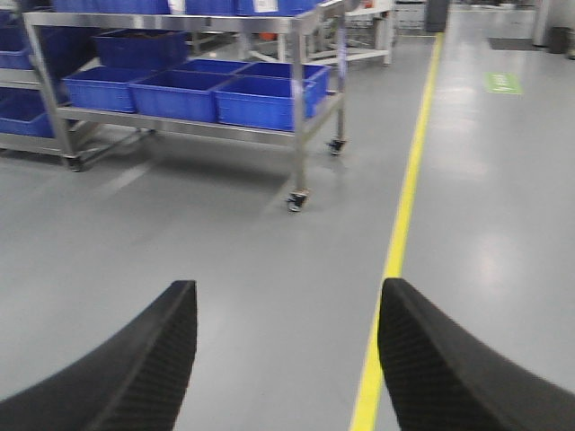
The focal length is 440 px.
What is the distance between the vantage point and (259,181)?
2.50 meters

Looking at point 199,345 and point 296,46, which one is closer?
point 199,345

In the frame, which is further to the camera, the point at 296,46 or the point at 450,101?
the point at 450,101

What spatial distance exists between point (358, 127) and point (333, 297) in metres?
1.83

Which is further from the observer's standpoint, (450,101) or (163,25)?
(450,101)

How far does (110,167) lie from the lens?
2.71m

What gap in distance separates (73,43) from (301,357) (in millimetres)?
2299

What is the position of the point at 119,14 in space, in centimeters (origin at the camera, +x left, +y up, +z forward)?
(78.8, 88.1, 210.6)

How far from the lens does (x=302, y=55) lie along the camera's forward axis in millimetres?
1847

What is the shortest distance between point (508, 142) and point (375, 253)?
5.227 feet

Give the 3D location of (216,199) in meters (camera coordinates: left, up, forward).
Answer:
(0.366, 0.009, 2.328)

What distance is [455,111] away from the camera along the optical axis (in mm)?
3463

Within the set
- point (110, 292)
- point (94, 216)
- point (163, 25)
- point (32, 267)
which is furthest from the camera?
point (94, 216)

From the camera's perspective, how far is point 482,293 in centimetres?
166.3

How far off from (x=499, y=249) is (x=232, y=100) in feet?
4.50

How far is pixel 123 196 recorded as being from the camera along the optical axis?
7.840 feet

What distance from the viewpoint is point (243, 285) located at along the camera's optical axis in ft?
5.65

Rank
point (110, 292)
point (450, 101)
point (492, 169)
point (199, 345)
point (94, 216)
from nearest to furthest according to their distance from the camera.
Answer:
point (199, 345)
point (110, 292)
point (94, 216)
point (492, 169)
point (450, 101)

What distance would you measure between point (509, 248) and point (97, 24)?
215.5cm

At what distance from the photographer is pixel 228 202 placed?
7.566ft

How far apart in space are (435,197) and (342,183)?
1.600 feet

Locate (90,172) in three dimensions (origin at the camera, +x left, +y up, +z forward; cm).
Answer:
(116.3, 17.0, 264.7)

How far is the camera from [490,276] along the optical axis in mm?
1743
